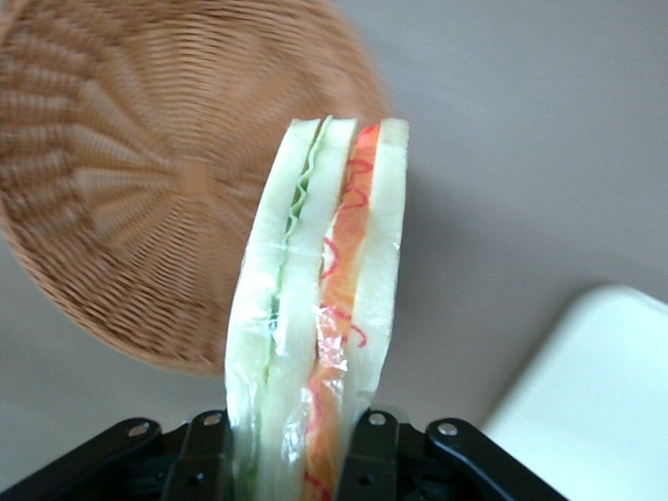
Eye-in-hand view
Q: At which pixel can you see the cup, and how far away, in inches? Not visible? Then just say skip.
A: skip
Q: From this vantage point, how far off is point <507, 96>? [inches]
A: approximately 10.9 inches
